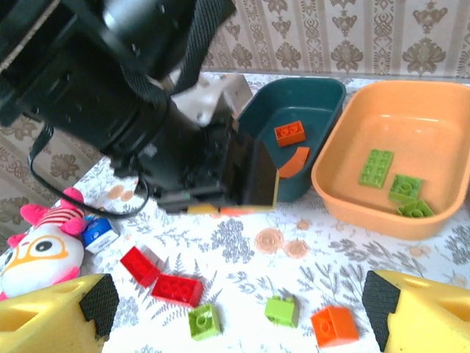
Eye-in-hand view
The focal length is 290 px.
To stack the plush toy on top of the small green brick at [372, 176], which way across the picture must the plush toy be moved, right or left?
Right
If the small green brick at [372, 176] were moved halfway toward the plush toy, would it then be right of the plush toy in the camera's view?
Yes
